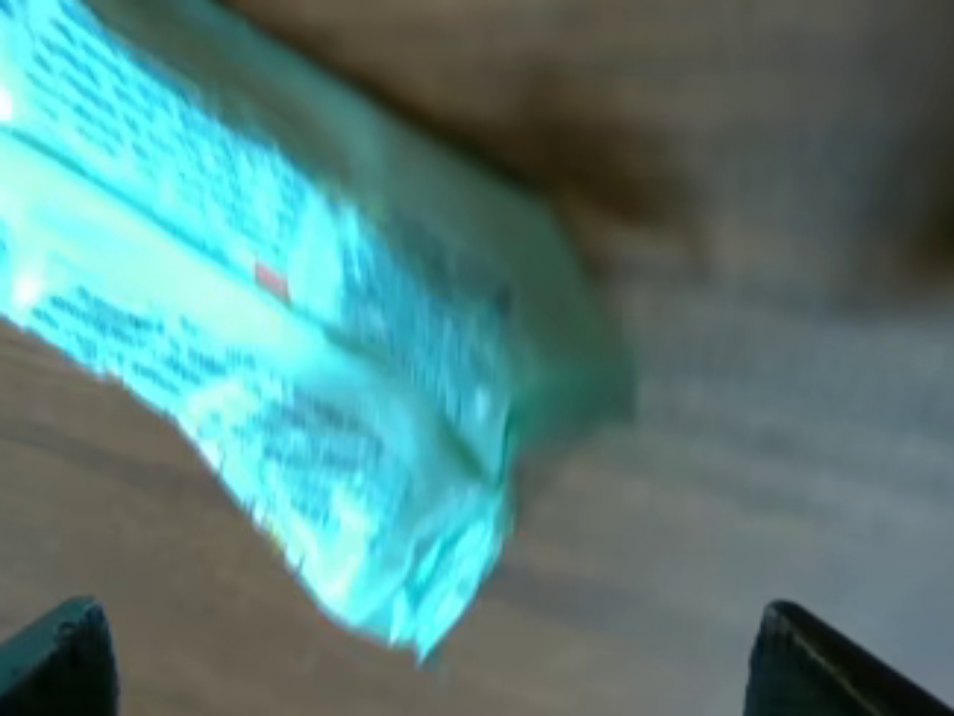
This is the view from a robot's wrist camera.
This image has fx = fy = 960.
Q: Does the green packet lie on the left-hand or right-hand side of the gripper?
A: left
Q: How far above or below the gripper's pointing line does the green packet sit in the in-hand camera (mm)? Digits only. Use signs: + is up.
A: 37
Q: Ignoring left-right and up-down, how far ahead of the fingers along the tool axis is the green packet (mm)? Digits only.
A: 42
